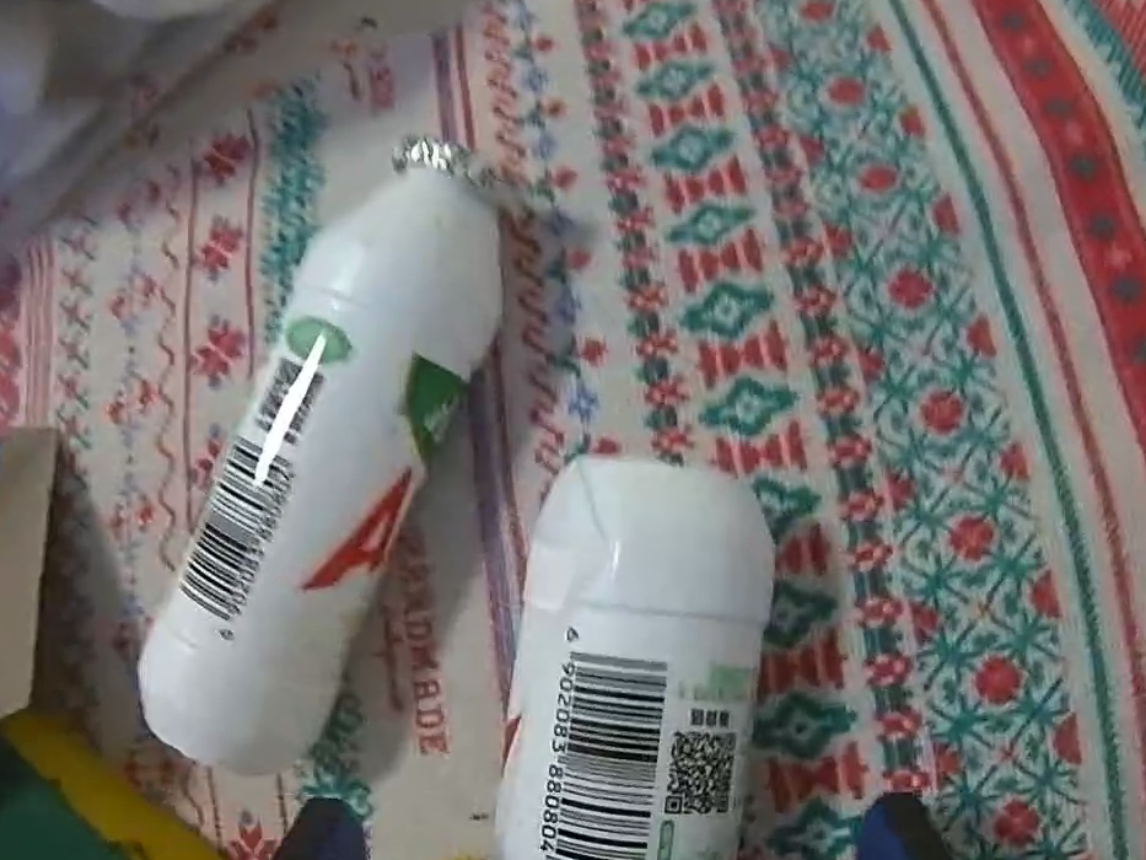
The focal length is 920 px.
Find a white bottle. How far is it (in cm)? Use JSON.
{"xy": [652, 559], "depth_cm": 11.6}
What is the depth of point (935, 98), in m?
0.142
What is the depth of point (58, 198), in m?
0.225
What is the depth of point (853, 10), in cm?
15.0
